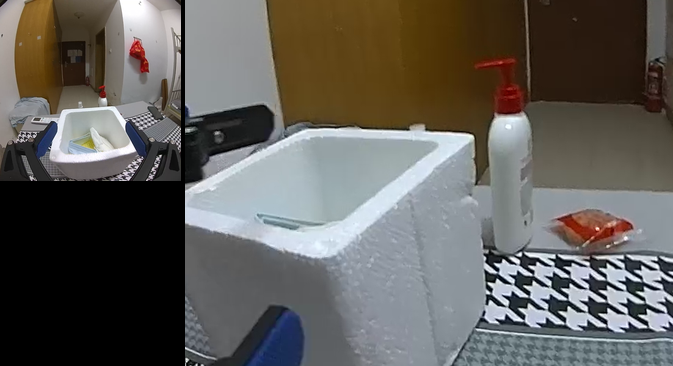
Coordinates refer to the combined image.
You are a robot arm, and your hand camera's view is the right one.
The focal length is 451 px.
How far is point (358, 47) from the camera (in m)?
1.51
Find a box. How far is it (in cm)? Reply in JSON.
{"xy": [341, 269], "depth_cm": 19.6}
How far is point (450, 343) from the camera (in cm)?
32.2
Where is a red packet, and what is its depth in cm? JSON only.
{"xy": [595, 229], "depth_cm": 47.2}
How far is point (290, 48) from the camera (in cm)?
157.9
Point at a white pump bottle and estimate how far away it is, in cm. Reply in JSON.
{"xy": [512, 166], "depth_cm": 44.1}
